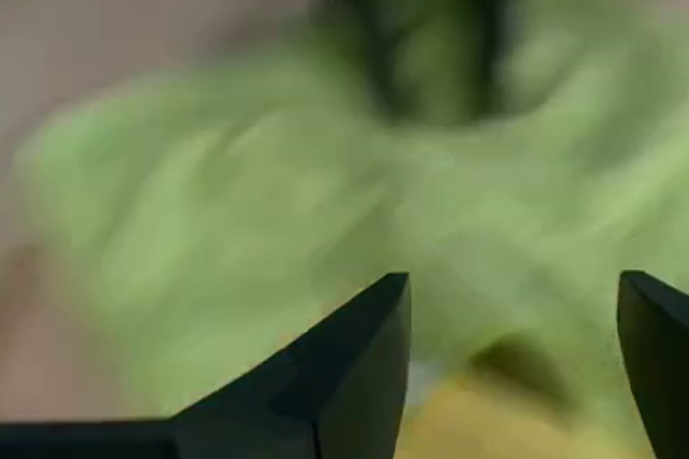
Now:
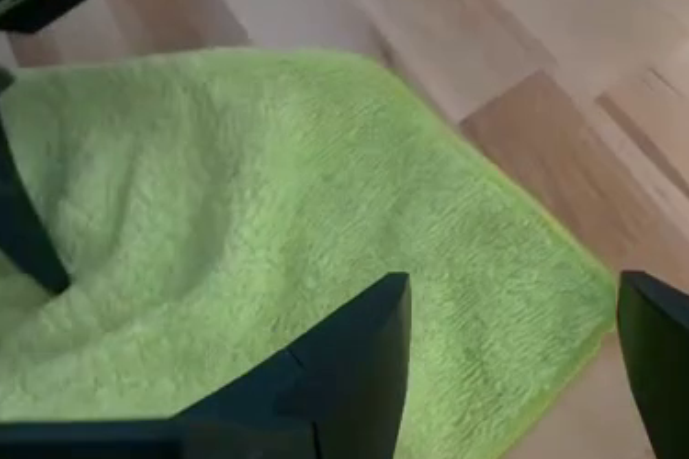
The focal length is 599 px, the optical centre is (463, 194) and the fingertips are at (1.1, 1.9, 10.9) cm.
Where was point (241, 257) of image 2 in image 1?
[628, 178]
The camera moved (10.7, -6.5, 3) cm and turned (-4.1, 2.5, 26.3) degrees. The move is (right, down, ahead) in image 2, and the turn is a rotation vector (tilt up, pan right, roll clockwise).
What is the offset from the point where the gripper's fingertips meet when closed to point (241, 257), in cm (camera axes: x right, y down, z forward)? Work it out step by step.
Match in image 1: (628, 178)
Lens distortion: small
Corrected for the turn = (628, 178) rotated by (4.1, -2.5, -26.3) degrees = (569, 71)
Parallax in x = 569 - 241 = 328 px
Pixels from centre = 569 - 463 = 106 px
Depth = (focal length · move right - pixels from centre · move ahead) / parallax = (599 · 10.7 - 106 · 3) / 328 = (6409.3 - 318) / 328 = 6091.3 / 328 = 18.6 cm
Right of the camera = (x - centre x) · depth / focal length = (241 - 463) · 18.6 / 599 = -6.9 cm
Down from the camera = (y - centre y) · depth / focal length = (257 - 194) · 18.6 / 599 = 2.0 cm
Offset = (right, down, depth) - fingertips = (-6.9, 2.0, 18.6) - (1.1, 1.9, 10.9) = (-8.0, 0.1, 7.7) cm
Between the fingers? no
